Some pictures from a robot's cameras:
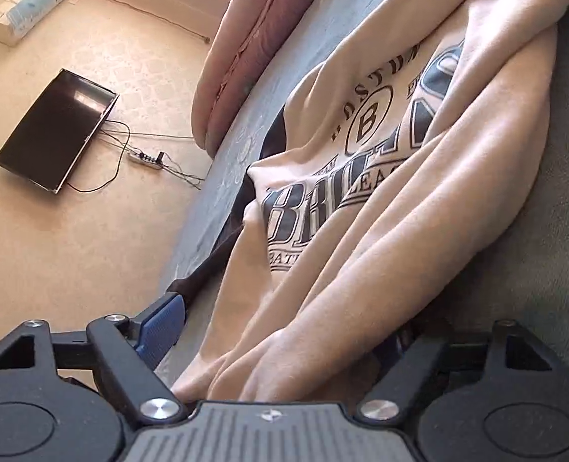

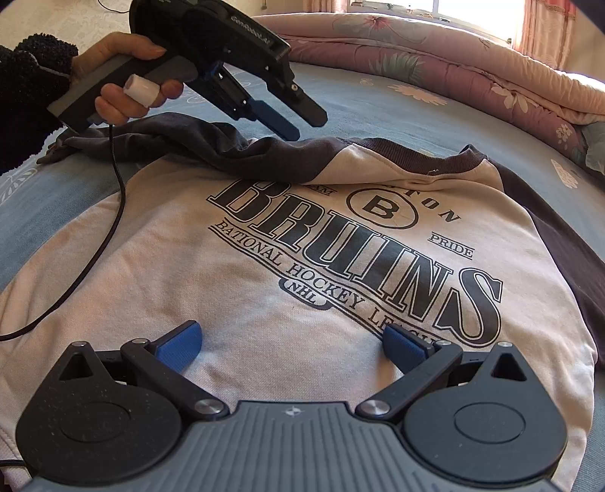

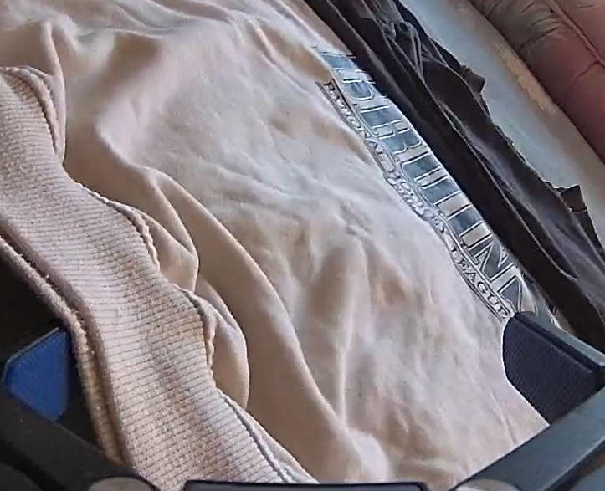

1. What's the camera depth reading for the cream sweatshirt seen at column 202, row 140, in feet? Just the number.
0.8
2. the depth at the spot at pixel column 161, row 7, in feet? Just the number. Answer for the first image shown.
7.9
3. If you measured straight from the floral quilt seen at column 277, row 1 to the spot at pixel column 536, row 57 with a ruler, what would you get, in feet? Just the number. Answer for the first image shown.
3.2
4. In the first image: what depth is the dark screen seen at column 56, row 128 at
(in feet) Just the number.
5.6
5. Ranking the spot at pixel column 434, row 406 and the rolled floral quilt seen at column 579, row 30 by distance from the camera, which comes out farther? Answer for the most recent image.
rolled floral quilt seen at column 579, row 30
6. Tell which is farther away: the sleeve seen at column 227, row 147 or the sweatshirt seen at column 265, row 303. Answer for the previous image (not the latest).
sleeve
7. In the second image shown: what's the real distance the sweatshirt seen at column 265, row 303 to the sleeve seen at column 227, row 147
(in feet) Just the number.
0.5
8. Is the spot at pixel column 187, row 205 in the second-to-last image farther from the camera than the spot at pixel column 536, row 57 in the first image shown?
yes
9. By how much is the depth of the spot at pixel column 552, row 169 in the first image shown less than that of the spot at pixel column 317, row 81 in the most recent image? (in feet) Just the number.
0.9
